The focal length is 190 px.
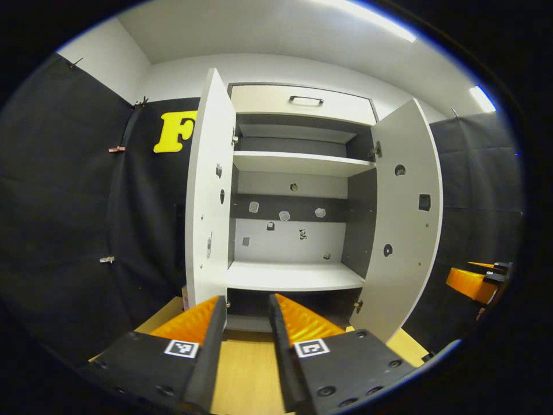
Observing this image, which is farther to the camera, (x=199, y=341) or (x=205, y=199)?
(x=205, y=199)

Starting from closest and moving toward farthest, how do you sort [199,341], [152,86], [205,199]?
[199,341], [205,199], [152,86]

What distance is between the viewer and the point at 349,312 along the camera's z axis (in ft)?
1.781

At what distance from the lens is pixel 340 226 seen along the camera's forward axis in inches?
31.05

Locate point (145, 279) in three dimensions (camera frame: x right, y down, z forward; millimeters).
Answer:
(-651, 427, 696)

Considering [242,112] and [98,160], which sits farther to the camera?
[98,160]

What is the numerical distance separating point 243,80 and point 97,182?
1.069m

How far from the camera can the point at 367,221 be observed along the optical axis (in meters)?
0.581

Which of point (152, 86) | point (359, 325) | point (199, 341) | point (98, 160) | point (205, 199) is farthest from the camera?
point (152, 86)

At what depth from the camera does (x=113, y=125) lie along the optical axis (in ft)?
2.074

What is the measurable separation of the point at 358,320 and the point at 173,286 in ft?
2.703

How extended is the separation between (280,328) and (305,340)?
0.74 inches

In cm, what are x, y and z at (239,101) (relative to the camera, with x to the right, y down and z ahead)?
(-9.9, -37.9, 48.0)

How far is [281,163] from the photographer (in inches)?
23.76

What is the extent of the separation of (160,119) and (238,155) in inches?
27.37

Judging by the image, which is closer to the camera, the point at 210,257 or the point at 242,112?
the point at 210,257

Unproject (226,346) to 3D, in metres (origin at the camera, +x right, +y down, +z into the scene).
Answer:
(-0.141, 0.539, 0.439)

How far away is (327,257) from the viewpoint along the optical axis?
0.783 meters

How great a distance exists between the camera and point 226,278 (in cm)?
49.9

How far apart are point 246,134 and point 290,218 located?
1.434 ft

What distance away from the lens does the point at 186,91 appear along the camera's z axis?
2.610ft

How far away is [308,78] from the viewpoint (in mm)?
876

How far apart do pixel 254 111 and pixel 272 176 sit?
35.2 centimetres
